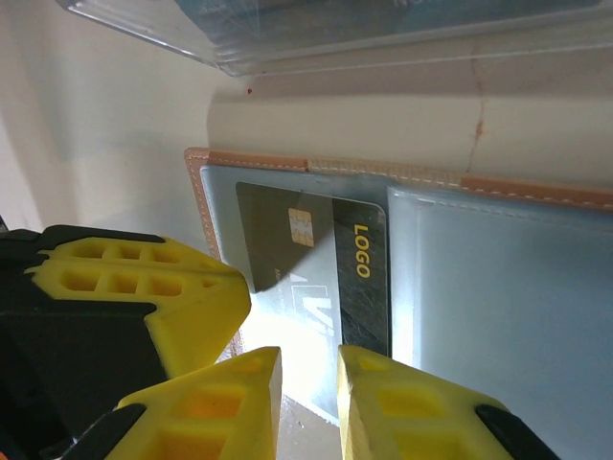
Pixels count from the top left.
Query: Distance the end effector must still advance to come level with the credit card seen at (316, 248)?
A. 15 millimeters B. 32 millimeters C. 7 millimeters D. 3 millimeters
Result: B. 32 millimeters
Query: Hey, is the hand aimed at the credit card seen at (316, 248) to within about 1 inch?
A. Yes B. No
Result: A. Yes
